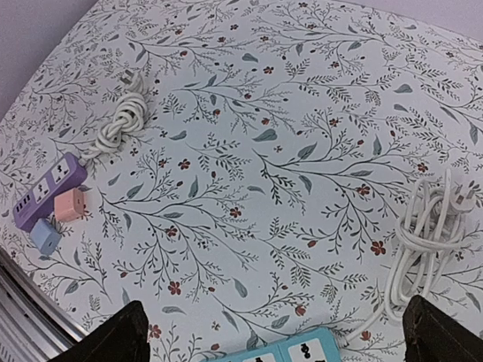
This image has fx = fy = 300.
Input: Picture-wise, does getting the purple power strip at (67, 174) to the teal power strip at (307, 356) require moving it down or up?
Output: down
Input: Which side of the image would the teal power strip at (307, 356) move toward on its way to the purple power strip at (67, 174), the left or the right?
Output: left
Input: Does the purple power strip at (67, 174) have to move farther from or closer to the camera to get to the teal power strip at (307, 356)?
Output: closer
